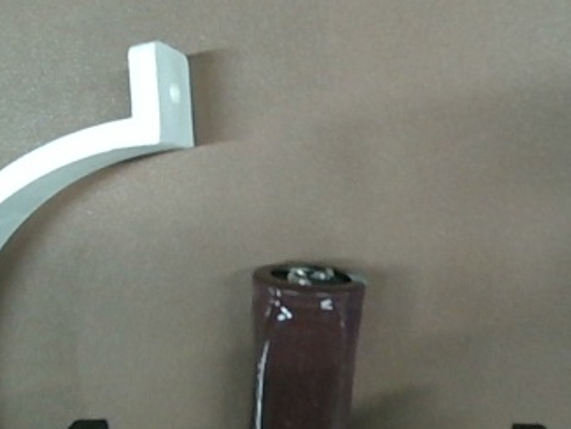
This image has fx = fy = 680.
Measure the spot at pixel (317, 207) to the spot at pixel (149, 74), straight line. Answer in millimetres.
About 57mm.
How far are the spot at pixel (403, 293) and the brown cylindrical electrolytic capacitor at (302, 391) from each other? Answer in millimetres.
About 41mm.
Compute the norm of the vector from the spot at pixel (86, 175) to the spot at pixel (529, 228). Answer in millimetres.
About 125mm.
